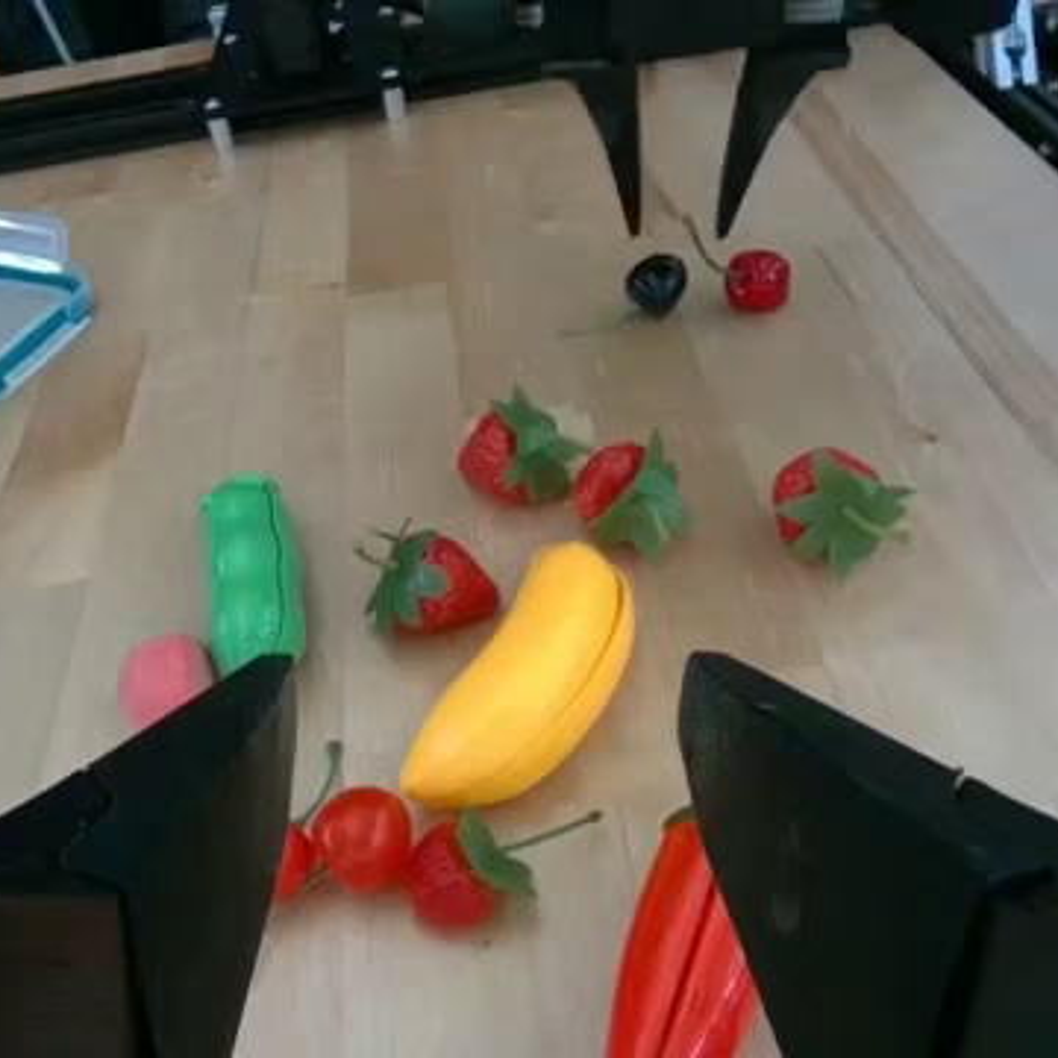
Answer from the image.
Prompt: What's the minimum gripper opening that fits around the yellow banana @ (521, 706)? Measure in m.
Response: 0.034m

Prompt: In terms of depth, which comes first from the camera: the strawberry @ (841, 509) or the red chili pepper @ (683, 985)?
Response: the red chili pepper

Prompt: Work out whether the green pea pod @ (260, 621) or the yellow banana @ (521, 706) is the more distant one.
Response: the green pea pod

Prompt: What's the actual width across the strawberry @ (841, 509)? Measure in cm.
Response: 3.5cm

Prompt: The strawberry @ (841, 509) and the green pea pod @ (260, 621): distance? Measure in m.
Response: 0.175m

